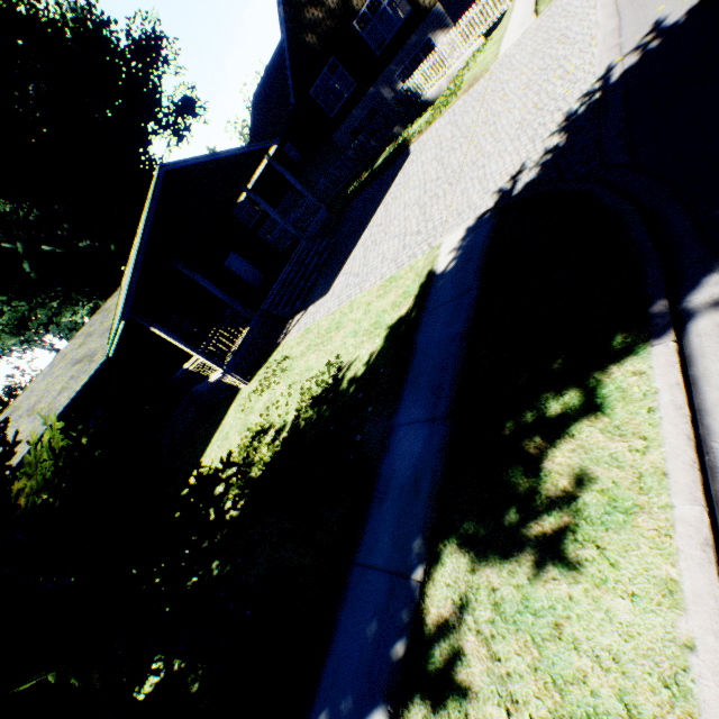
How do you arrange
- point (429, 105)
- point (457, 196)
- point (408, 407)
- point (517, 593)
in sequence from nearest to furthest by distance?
1. point (517, 593)
2. point (408, 407)
3. point (457, 196)
4. point (429, 105)

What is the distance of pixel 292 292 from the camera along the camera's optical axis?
15.1 metres

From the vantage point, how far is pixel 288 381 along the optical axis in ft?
33.4

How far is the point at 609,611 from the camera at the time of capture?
7.49 ft

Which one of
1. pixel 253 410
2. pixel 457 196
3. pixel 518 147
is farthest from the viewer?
pixel 253 410

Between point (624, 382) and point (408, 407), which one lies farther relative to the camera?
point (408, 407)

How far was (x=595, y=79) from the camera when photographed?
6551 mm

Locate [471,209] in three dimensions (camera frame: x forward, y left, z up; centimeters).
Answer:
(735, -229, 307)

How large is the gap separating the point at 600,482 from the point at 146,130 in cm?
4066

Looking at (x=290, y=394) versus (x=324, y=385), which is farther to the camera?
(x=290, y=394)

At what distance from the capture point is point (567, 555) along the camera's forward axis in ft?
8.61

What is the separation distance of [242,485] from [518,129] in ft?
32.7

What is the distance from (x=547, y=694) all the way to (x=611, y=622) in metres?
0.62

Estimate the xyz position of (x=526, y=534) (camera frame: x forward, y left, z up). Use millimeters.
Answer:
(2926, -1358, -1422)

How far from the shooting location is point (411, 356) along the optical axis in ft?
19.0

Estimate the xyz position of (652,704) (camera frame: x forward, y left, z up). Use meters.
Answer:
(1.94, -1.58, -1.87)

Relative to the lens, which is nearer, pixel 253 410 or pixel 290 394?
pixel 290 394

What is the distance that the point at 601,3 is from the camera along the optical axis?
332 inches

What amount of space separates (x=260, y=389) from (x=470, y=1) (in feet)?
90.3

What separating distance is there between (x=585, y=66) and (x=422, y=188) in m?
4.61

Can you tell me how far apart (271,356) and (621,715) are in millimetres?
12441

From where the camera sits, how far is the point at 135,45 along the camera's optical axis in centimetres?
2872

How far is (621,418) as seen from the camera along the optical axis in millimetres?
2879
